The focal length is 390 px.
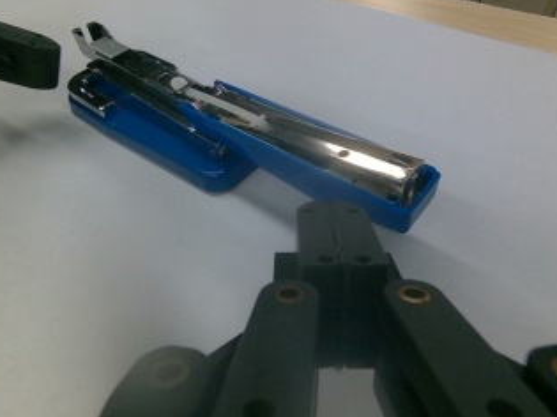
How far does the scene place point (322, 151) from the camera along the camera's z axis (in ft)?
0.455

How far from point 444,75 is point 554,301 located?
14.7cm

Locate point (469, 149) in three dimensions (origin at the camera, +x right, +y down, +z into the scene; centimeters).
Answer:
(9.3, -2.9, 18.2)

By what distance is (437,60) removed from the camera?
23.4 cm

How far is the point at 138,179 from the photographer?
7.52 inches

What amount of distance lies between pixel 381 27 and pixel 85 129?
0.674 ft

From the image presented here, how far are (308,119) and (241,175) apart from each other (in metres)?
0.044

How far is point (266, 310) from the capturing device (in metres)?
0.065

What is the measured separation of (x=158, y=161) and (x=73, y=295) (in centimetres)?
7.4

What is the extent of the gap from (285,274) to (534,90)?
0.667ft

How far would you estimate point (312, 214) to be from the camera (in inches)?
3.81

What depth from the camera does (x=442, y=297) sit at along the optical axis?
0.067 meters

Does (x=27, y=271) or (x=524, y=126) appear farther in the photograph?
(x=524, y=126)

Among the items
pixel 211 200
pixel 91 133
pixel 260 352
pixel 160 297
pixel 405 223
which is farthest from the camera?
pixel 91 133

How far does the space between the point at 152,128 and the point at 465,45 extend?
202mm

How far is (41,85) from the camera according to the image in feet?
0.674

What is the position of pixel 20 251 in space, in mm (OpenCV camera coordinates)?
(-111, 19, 169)

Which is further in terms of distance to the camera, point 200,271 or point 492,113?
point 492,113

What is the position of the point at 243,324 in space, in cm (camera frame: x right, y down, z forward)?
(-1.2, 4.1, 13.7)

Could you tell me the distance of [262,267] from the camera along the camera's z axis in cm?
15.1

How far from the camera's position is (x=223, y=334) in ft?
0.444

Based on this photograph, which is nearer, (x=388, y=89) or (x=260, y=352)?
(x=260, y=352)

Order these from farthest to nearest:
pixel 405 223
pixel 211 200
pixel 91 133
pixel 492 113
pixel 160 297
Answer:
pixel 91 133 > pixel 492 113 > pixel 211 200 > pixel 160 297 > pixel 405 223
